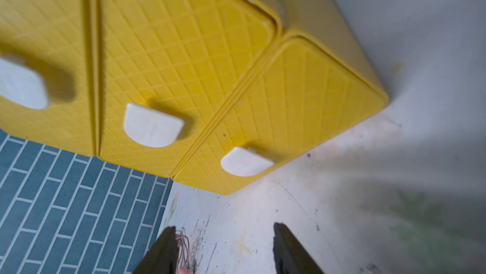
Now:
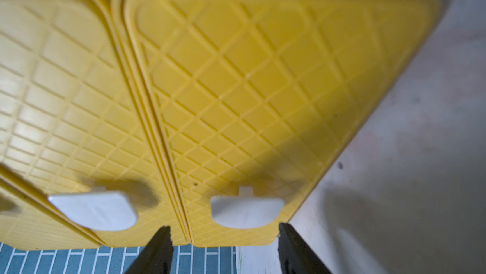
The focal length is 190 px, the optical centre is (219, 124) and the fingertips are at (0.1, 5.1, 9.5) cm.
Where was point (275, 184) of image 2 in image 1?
[269, 153]
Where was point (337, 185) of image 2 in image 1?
[302, 165]
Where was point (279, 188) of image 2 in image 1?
[270, 156]
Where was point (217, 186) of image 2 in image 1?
[236, 142]
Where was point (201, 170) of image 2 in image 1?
[237, 128]
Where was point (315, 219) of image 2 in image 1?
[277, 182]
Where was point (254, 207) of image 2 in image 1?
[254, 161]
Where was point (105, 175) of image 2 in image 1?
[173, 105]
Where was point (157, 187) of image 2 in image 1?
[198, 127]
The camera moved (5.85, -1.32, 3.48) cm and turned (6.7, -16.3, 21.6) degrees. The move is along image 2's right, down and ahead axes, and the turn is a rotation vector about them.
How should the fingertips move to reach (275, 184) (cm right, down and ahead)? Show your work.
In image 1: (269, 153)
Lens distortion: small
Without the rotation = (269, 153) rotated by (-6.7, 16.3, -21.6) degrees = (347, 146)
Disparity in x = 347 − 275 = 72 px
Pixels from centre = 347 − 219 = 128 px
Depth = (focal length × move right − pixels from centre × move ahead) / disparity = (190 × 5.85 − 128 × 3.48) / 72 = (1111.5 − 445.44) / 72 = 666.06 / 72 = 9.3 cm
Right of the camera = (x − centre x) × depth / focal length = (275 − 219) × 9.3 / 190 = 2.7 cm
Down from the camera = (y − centre y) × depth / focal length = (184 − 124) × 9.3 / 190 = 2.9 cm
From the fingertips = (right, down, depth) − fingertips = (2.7, 2.9, 9.3) − (0.1, 5.1, 9.5) = (2.6, -2.2, -0.2) cm
Would closing now pinch that exact spot? no
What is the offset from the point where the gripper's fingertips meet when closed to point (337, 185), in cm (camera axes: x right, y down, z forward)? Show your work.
In image 1: (302, 165)
Lens distortion: small
Without the rotation = (302, 165) rotated by (-6.7, 16.3, -21.6) degrees = (397, 146)
Disparity in x = 397 − 337 = 60 px
Pixels from centre = 397 − 219 = 178 px
Depth = (focal length × move right − pixels from centre × move ahead) / disparity = (190 × 5.85 − 178 × 3.48) / 60 = (1111.5 − 619.44) / 60 = 492.06 / 60 = 8.2 cm
Right of the camera = (x − centre x) × depth / focal length = (337 − 219) × 8.2 / 190 = 5.1 cm
Down from the camera = (y − centre y) × depth / focal length = (185 − 124) × 8.2 / 190 = 2.6 cm
From the fingertips = (right, down, depth) − fingertips = (5.1, 2.6, 8.2) − (0.1, 5.1, 9.5) = (5.0, -2.5, -1.3) cm
Would closing now pinch that exact spot? no
